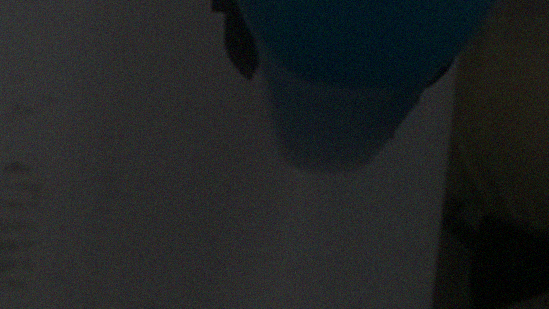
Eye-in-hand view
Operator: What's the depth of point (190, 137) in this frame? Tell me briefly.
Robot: Somewhere near 388 mm.
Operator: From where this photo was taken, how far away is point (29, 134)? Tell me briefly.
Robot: Point (29, 134) sits about 385 mm away.
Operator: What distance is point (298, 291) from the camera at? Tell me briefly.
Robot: Looks like 376 mm.
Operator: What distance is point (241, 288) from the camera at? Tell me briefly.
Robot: 375 mm from the camera.
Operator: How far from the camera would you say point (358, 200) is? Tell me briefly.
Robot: About 385 mm.
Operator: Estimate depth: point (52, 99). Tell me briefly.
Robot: I'd estimate 389 mm.
